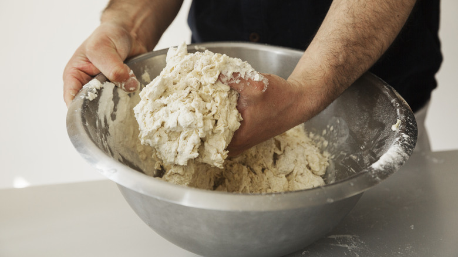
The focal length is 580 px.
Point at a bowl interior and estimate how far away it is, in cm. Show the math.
Position in the image: (335, 125)
Edge pixels: (67, 115), (415, 129)
Span in the image = √((415 − 67)² + (129 − 115)²) = 348 px
Physical span ≈ 42.0 cm
Distance = focal length × physical span ÷ span in the image = 580 × 42.0 ÷ 348 = 70.0 cm
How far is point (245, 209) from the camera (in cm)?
53.1
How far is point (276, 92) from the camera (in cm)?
64.0
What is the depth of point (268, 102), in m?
0.64
